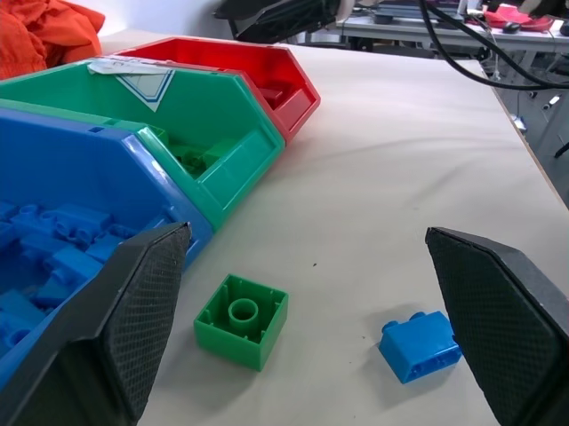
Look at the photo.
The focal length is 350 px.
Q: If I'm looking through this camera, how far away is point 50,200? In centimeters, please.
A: 20.5 cm, roughly.
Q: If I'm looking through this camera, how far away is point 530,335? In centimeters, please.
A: Looks like 6.1 cm.
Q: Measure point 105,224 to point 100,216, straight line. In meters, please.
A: Roughly 0.006 m in a straight line.
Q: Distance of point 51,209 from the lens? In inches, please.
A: It's about 8.3 in away.
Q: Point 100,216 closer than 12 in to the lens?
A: yes
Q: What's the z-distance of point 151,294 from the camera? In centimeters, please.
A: Approximately 7.4 cm.
